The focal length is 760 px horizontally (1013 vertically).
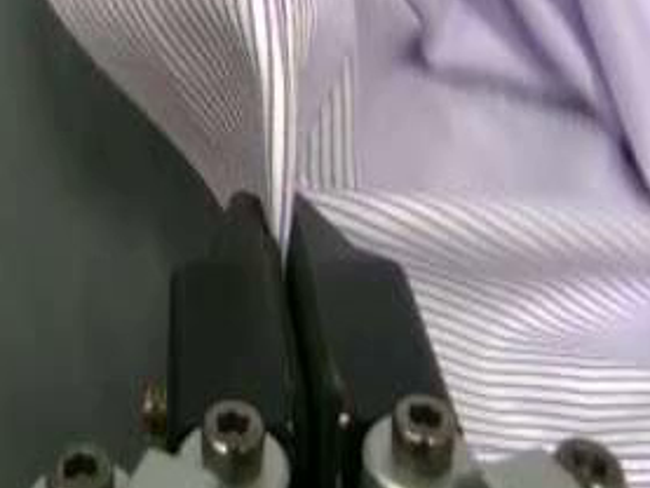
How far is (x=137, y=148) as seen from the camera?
0.688 ft

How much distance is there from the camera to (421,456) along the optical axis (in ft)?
0.31

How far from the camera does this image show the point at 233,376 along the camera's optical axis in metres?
0.10

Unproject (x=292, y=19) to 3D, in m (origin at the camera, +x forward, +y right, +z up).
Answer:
(0.131, -0.006, 0.029)

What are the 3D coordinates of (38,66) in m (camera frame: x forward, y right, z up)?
(0.204, -0.080, 0.037)

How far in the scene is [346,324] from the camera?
111 mm

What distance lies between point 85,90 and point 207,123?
2.73 inches

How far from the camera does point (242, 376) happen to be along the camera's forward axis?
102 mm

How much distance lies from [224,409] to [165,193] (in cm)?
12.3

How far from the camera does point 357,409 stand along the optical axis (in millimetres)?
99

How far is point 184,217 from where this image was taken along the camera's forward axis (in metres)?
0.21

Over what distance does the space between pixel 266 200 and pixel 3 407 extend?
87 millimetres

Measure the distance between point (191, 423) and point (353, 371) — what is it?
23 mm

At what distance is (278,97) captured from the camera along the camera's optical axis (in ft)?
0.43

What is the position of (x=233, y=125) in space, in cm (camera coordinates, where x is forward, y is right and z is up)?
(15.1, -1.8, 1.8)

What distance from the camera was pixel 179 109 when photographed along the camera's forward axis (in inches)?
6.18
